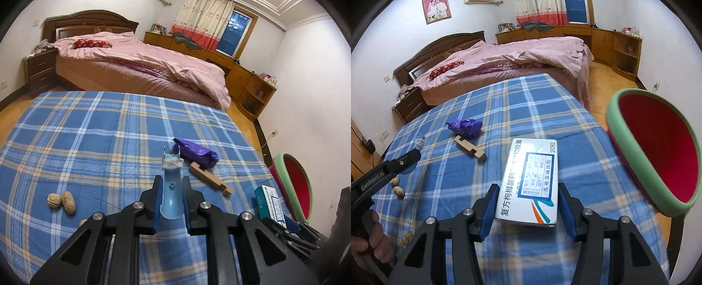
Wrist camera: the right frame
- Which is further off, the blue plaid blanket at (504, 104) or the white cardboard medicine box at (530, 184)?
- The blue plaid blanket
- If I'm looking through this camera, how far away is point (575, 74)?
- 23.1 inches
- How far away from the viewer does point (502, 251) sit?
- 3.9 inches
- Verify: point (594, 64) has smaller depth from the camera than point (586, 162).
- No
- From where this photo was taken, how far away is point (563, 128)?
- 7.3 inches
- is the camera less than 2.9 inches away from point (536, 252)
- No
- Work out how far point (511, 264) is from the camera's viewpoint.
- 3.5 inches
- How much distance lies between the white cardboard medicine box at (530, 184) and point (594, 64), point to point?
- 113.7 inches
